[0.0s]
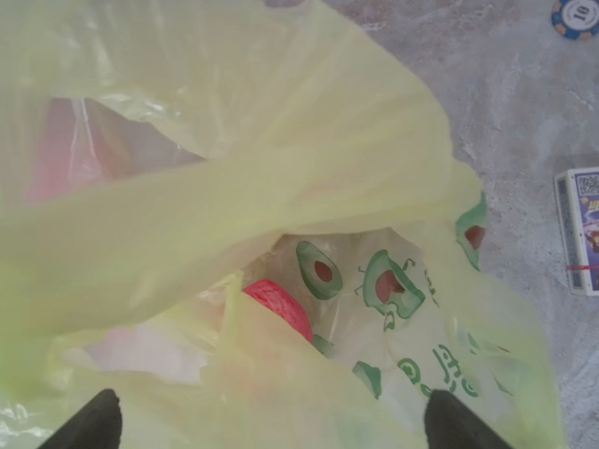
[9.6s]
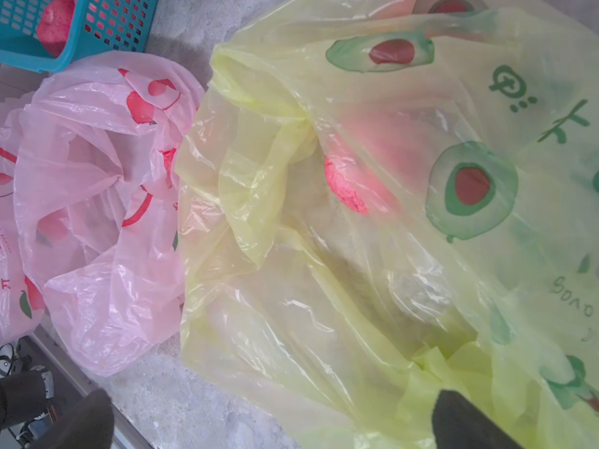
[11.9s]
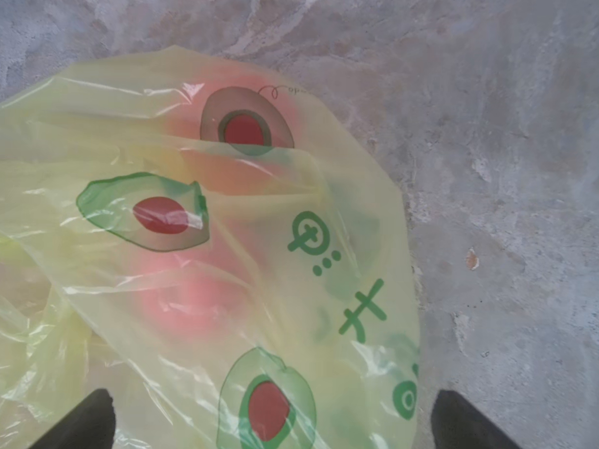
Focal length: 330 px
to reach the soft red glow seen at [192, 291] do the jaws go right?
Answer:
No.
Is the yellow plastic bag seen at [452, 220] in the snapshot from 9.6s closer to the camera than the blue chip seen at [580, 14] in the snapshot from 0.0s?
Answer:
Yes.
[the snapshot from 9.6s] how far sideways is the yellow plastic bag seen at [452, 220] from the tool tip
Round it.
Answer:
8 centimetres to the right.
